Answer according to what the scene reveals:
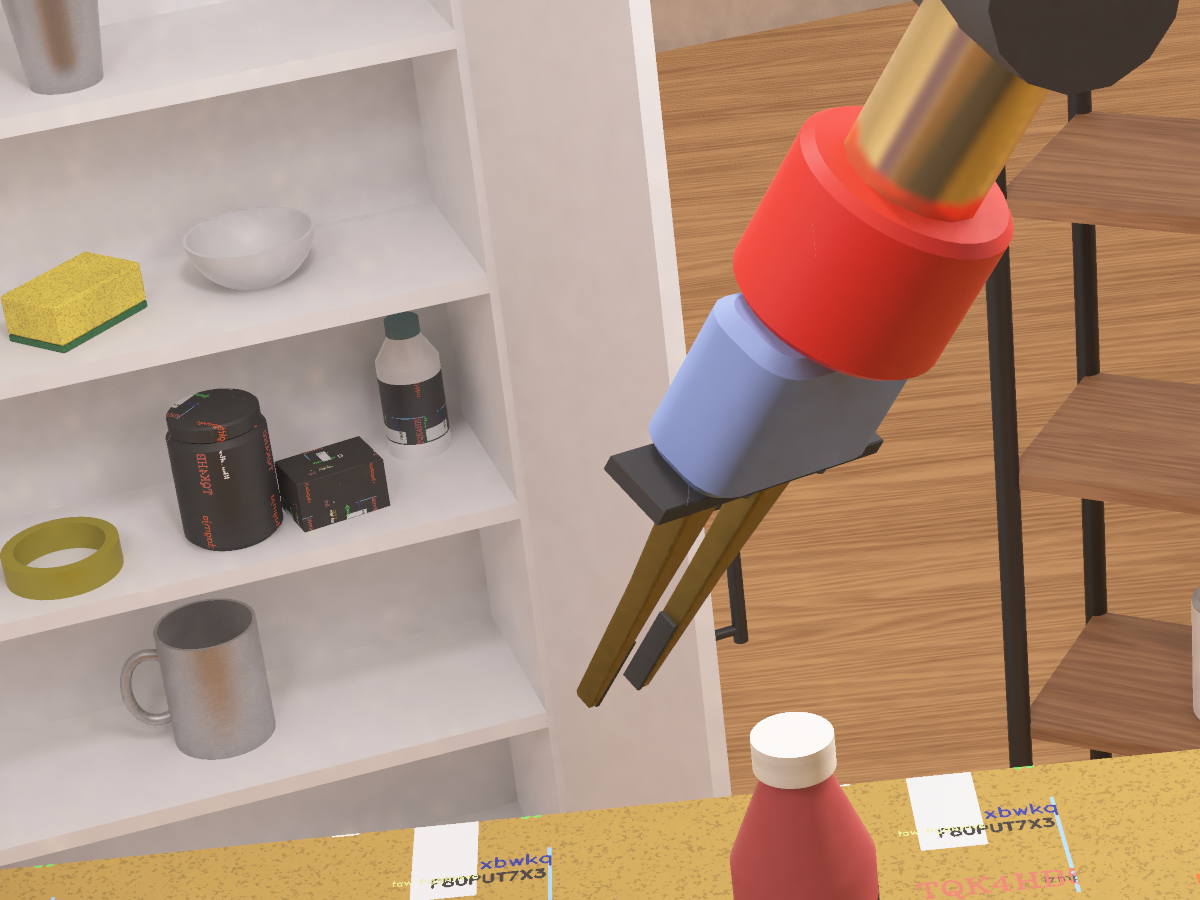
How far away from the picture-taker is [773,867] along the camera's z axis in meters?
1.004

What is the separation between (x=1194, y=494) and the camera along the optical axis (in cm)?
213.6

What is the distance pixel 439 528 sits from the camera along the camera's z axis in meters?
2.333

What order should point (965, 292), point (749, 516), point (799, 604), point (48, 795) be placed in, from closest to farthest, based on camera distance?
point (965, 292), point (749, 516), point (48, 795), point (799, 604)

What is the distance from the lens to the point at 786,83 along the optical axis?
4454 mm

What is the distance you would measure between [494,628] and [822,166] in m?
1.847

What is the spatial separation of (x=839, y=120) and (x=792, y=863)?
330 mm

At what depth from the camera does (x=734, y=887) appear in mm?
1024

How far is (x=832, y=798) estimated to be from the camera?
3.295 ft

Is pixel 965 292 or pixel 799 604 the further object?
pixel 799 604

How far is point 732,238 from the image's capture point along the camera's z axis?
3912mm

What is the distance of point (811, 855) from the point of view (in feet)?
3.283

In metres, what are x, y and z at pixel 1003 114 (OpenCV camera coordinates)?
(0.105, -0.087, 0.732)

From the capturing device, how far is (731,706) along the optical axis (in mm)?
2828

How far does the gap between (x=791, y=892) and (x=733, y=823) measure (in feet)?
0.832

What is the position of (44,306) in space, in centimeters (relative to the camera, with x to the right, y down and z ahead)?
(-43.1, -11.1, 219.4)

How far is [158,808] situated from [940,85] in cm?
174.5

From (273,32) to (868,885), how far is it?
4.369ft

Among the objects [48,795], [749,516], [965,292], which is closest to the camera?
[965,292]

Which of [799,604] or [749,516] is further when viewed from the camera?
[799,604]

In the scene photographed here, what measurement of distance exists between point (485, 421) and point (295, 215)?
0.800 feet

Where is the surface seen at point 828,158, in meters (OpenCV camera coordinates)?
(0.061, -0.078, 0.753)
